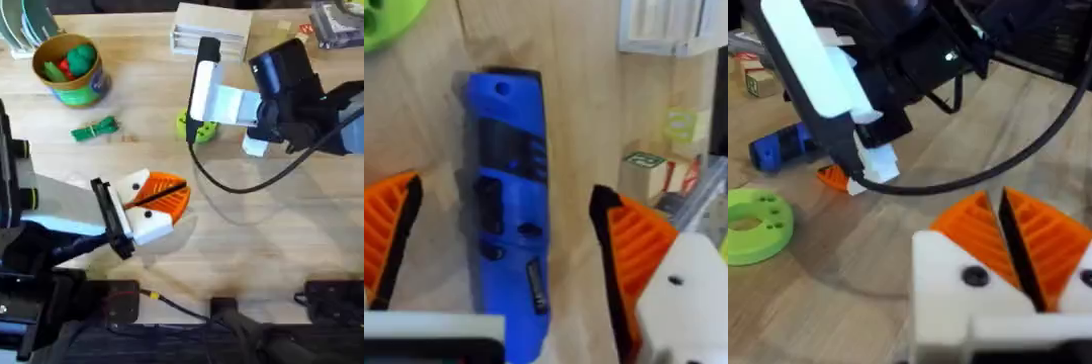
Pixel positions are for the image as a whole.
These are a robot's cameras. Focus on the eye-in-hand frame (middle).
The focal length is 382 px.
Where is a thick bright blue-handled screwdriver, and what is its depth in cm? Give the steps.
Position in the image: (508, 201)
Opposite edges: (475, 218), (548, 214)
Apparent span = √((548 - 475)² + (218 - 214)²) = 73 px
Physical span ≈ 4.2 cm
Distance from the camera = focal length × physical span / apparent span = 382 × 4.2 / 73 = 22.0 cm
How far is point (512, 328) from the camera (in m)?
0.237
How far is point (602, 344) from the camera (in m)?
0.440
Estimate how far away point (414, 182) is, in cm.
19.3
